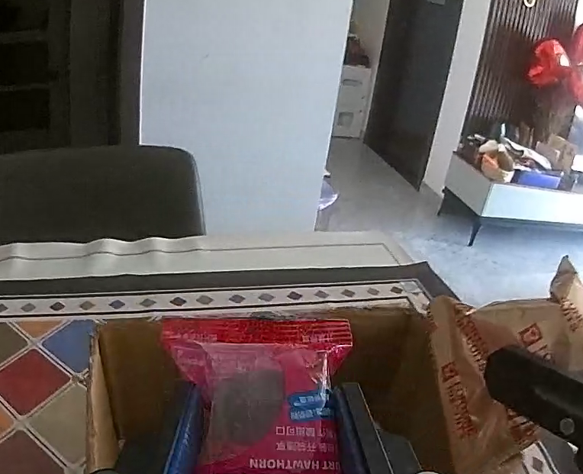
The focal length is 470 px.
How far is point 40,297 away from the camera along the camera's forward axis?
1.647 ft

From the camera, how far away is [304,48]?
4.308 ft

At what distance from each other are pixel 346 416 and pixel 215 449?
0.031 m

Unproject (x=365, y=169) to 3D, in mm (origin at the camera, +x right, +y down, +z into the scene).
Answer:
(502, -465, 3158)

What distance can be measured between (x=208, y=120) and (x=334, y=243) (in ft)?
2.587

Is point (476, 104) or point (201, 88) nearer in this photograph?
point (201, 88)

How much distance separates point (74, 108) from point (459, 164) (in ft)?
6.289

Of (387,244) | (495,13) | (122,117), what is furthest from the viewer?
(495,13)

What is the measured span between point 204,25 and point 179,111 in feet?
0.863

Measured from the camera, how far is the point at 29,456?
0.321 meters

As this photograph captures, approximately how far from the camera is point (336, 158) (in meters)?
3.247

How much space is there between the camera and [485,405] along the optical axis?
0.145 metres

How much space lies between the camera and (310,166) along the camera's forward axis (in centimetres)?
152.4

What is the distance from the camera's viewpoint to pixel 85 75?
4.381 feet

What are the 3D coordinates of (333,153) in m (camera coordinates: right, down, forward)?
(0.306, -0.605, 3.339)

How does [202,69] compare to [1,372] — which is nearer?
[1,372]

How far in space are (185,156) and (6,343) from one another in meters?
0.374

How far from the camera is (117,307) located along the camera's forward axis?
0.510m

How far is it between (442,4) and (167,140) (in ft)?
7.608

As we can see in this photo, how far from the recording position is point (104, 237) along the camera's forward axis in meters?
0.645

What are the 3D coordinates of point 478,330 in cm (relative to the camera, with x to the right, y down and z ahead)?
(6.6, 3.2, 15.4)

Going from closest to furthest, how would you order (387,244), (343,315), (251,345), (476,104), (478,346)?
(251,345) < (478,346) < (343,315) < (387,244) < (476,104)

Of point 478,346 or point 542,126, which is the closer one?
point 478,346
